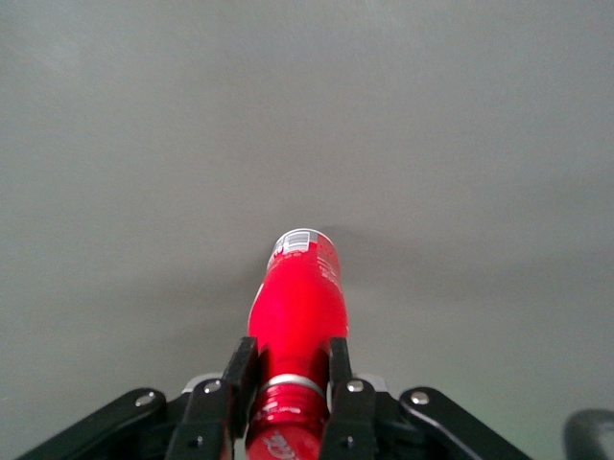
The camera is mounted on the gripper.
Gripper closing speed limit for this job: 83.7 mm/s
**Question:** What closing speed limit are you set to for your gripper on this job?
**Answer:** The gripper closing speed limit is 83.7 mm/s.

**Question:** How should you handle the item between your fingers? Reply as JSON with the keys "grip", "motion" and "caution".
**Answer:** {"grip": "firm but not crushing", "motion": "slow and smooth", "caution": "keep it from slipping or rolling out of the fingers"}

**Question:** quick check: the spot at pixel (320, 96) or the spot at pixel (520, 436) closer to cam?
**Answer:** spot at pixel (320, 96)

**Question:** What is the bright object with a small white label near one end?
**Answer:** It is a red bottle with some white printing on it.

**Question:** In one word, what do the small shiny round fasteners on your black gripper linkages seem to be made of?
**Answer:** Metal

**Question:** Kindly provide the distance between the bottle seen at (297, 302) and the spot at pixel (128, 396). Report lengths in mm. Number only.
**Answer:** 82

**Question:** Identify whichever of the bottle seen at (297, 302) and the spot at pixel (247, 186) lies farther from the camera.
**Answer:** spot at pixel (247, 186)

